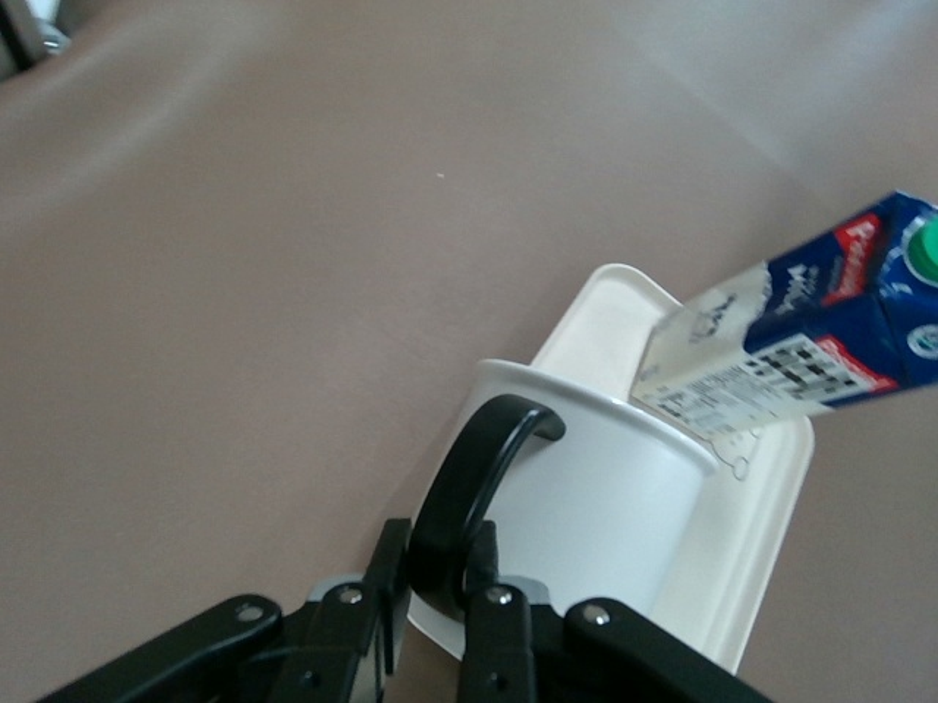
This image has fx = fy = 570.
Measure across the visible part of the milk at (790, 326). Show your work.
True size ≈ 9.6 cm
Endpoints: (772, 259), (814, 415)
Size in the image = √((814 - 772)² + (415 - 259)²) = 162 px
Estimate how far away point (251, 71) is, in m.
0.419
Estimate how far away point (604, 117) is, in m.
0.520
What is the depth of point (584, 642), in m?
0.105
